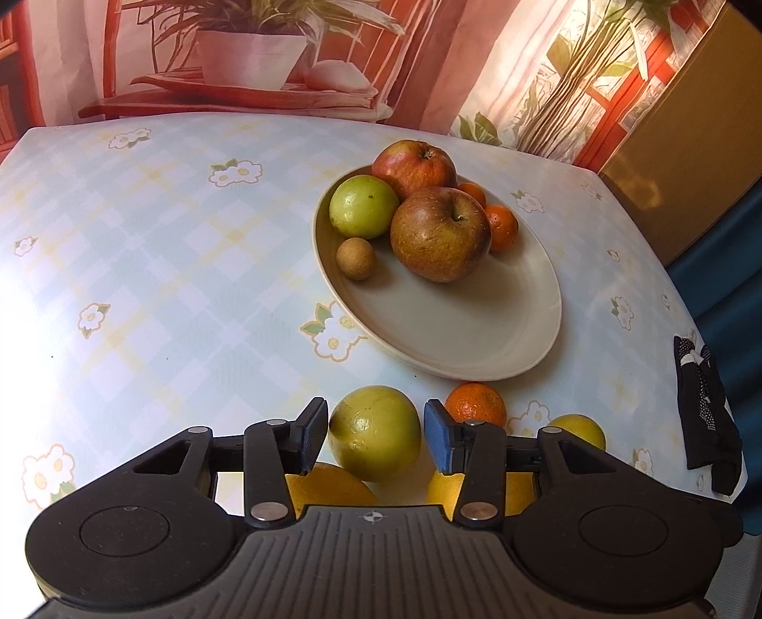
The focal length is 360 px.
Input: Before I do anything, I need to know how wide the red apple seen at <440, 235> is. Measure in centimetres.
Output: I'd estimate 6.0 cm.
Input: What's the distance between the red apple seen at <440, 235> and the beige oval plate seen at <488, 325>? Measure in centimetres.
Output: Estimated: 8.5 cm.
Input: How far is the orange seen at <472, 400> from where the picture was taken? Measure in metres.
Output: Depth: 0.189 m.
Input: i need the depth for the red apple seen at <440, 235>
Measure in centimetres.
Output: I'd say 20.2 cm.
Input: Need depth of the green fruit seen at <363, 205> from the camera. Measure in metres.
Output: About 0.221 m.
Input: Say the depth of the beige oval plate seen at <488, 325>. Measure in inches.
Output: I'd estimate 9.9 in.
